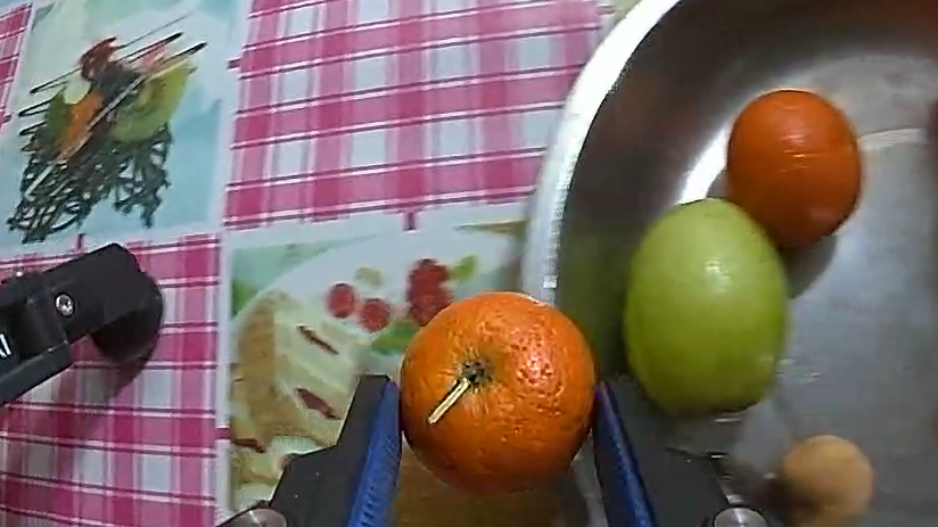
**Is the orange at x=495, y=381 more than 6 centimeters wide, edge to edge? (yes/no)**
No

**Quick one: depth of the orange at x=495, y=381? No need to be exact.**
About 11 centimeters

